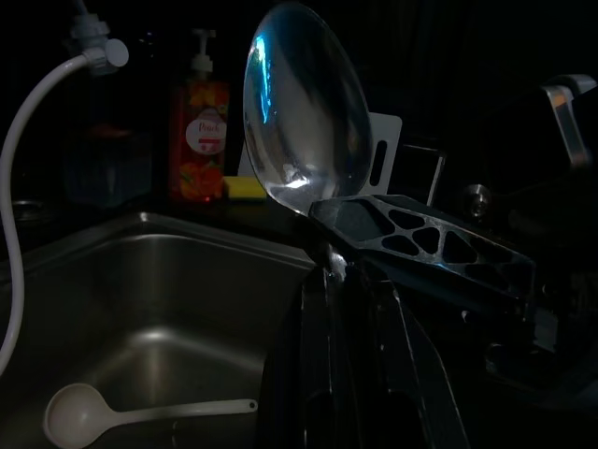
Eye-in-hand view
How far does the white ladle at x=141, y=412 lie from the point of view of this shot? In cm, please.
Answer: 45.5 cm.
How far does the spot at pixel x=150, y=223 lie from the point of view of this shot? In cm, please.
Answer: 55.0 cm.
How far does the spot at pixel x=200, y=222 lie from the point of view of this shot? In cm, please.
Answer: 55.9 cm.
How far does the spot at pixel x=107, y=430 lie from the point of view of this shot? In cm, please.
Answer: 43.4 cm.
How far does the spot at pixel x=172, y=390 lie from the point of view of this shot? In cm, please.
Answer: 50.4 cm.
